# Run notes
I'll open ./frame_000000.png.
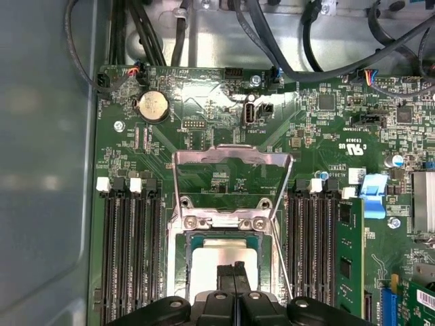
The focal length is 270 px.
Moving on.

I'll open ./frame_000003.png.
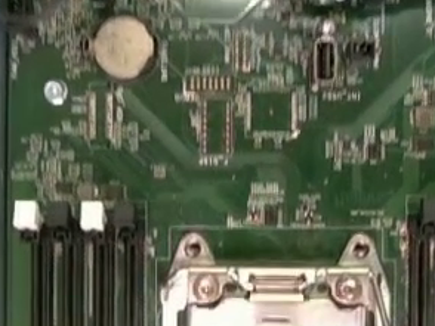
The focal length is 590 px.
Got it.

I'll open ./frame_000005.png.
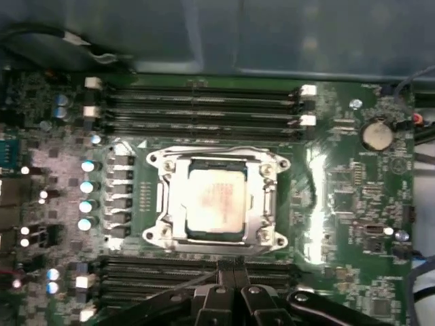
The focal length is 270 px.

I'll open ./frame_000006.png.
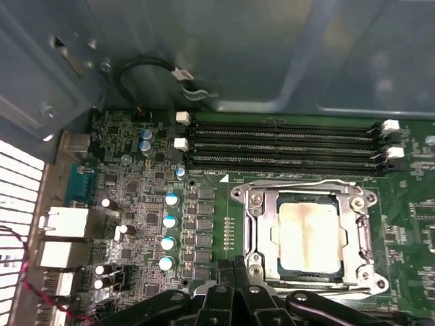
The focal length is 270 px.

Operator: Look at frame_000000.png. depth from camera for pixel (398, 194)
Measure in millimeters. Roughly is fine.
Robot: 190mm
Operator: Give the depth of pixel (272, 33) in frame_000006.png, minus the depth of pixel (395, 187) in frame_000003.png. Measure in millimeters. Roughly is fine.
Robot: -58mm
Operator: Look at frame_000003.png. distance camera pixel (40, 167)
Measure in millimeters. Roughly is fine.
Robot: 200mm
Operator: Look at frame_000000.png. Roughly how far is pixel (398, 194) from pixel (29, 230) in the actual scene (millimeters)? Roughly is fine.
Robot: 226mm
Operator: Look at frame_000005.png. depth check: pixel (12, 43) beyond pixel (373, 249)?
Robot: no
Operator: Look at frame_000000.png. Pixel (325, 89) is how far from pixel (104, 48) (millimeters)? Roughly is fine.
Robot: 164mm
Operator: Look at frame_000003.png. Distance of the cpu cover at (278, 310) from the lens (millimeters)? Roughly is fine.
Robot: 188mm
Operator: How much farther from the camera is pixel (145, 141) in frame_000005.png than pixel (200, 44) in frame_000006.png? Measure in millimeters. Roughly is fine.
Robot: 50mm
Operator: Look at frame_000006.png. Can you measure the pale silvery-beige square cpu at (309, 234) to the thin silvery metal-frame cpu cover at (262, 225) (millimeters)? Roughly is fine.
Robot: 31mm
